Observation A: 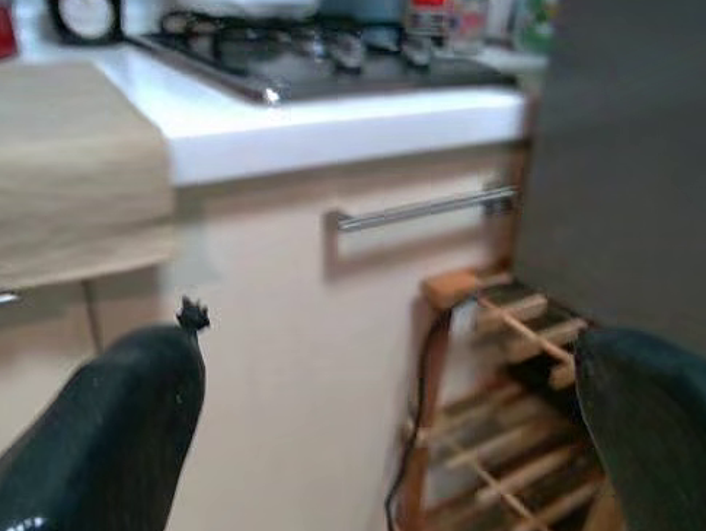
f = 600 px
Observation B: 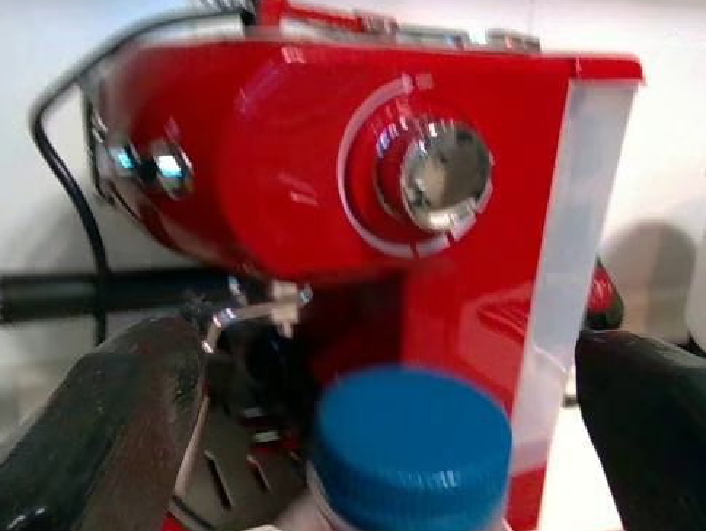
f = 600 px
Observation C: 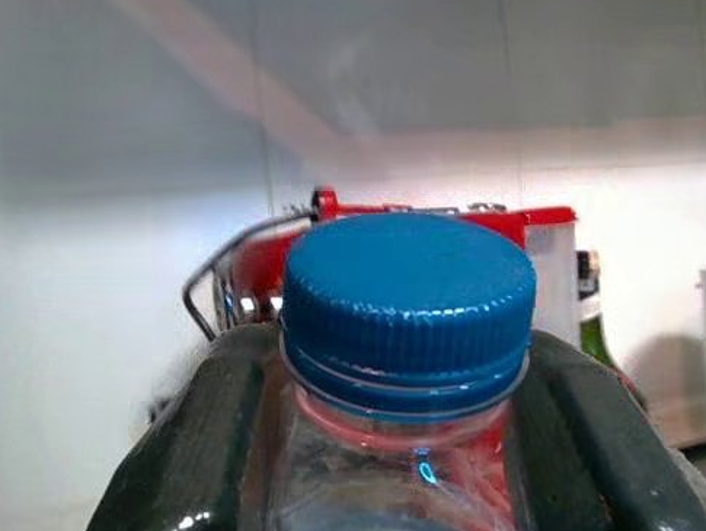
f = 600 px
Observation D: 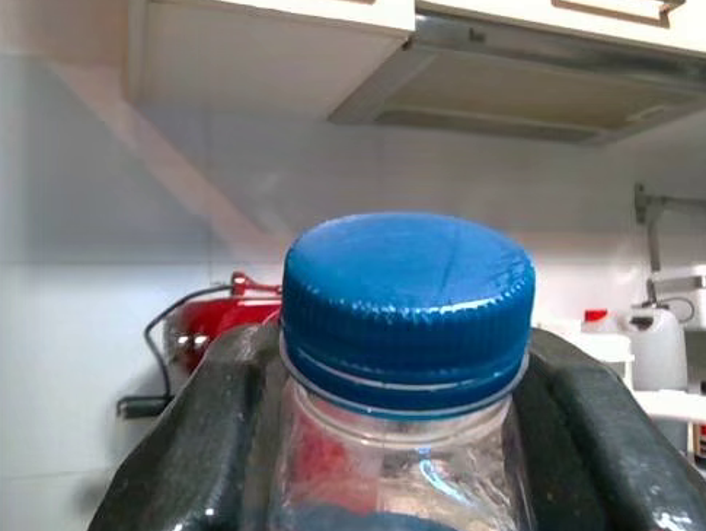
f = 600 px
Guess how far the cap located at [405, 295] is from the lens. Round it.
approximately 6 cm

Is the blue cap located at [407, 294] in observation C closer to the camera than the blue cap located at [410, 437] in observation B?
yes

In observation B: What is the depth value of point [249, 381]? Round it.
approximately 40 cm

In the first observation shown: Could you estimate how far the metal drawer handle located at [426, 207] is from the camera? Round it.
approximately 51 cm

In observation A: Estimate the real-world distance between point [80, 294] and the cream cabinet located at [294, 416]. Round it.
approximately 24 cm

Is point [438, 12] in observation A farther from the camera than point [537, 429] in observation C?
yes

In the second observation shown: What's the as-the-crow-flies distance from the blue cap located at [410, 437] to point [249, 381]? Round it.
approximately 33 cm

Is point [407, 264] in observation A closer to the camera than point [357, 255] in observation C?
no

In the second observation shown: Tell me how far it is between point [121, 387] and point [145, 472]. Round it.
approximately 1 cm

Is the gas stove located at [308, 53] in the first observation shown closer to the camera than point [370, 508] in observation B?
no

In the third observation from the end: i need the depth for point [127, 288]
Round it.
approximately 31 cm

